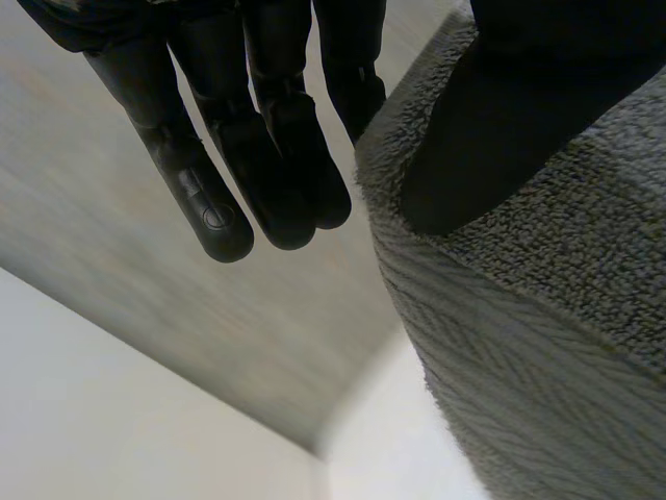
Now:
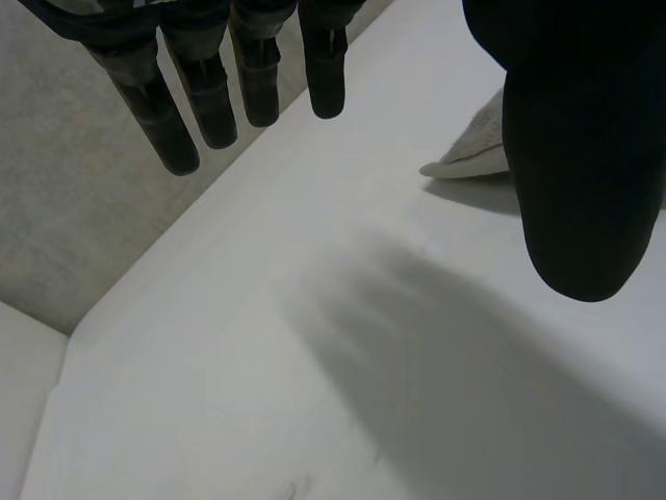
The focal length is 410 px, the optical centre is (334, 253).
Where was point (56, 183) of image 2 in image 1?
[298, 294]
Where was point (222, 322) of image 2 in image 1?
out of view
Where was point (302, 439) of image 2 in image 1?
out of view
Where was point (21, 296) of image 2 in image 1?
[269, 412]
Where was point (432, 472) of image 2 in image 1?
out of view
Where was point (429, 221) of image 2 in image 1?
out of view
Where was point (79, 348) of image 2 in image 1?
[338, 477]
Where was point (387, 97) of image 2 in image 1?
out of view
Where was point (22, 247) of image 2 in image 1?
[269, 362]
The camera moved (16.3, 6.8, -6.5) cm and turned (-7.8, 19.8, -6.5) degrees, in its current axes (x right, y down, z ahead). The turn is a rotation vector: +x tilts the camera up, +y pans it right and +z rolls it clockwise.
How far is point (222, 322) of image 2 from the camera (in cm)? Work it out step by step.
Same point in image 1: out of view, so can't triangulate
Estimated depth ≈ 35.6 cm
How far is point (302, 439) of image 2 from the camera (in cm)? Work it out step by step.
Same point in image 1: out of view, so can't triangulate
Estimated depth ≈ 21.9 cm
